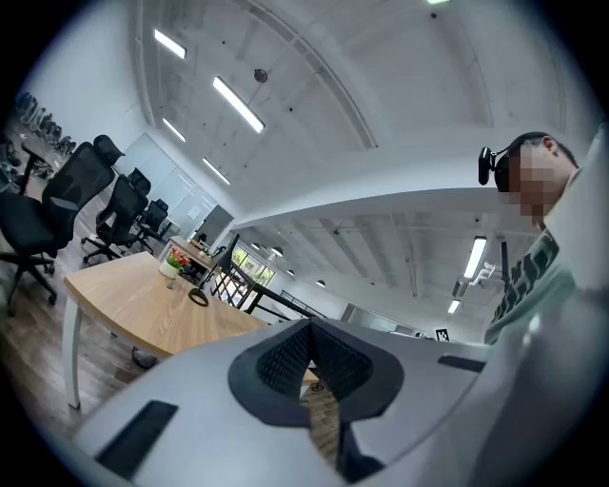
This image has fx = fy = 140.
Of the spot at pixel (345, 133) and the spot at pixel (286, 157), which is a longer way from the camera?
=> the spot at pixel (286, 157)
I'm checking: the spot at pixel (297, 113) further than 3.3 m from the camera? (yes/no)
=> no
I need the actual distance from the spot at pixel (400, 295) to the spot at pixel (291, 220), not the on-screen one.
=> approximately 5.62 m
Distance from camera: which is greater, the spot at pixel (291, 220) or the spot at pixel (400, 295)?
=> the spot at pixel (400, 295)
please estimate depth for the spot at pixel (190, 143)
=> approximately 4.04 m
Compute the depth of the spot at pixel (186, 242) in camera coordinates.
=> approximately 2.30 m
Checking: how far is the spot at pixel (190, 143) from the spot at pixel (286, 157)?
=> approximately 4.65 m
